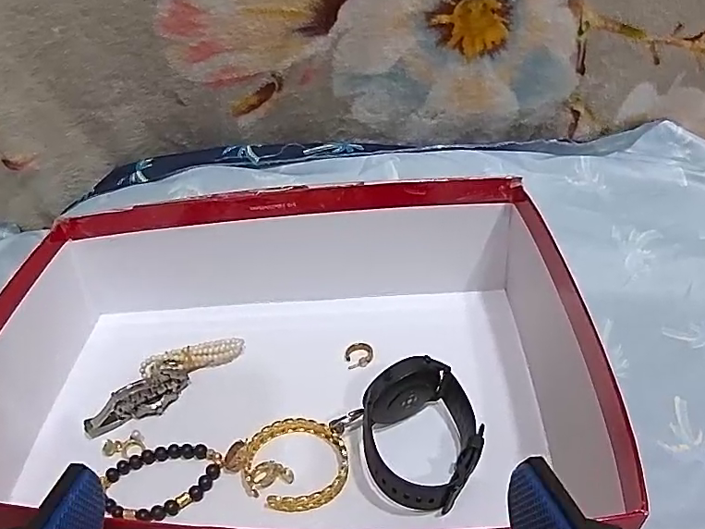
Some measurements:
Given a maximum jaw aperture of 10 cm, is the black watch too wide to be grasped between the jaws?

No.

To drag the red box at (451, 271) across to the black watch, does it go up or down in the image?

Down.

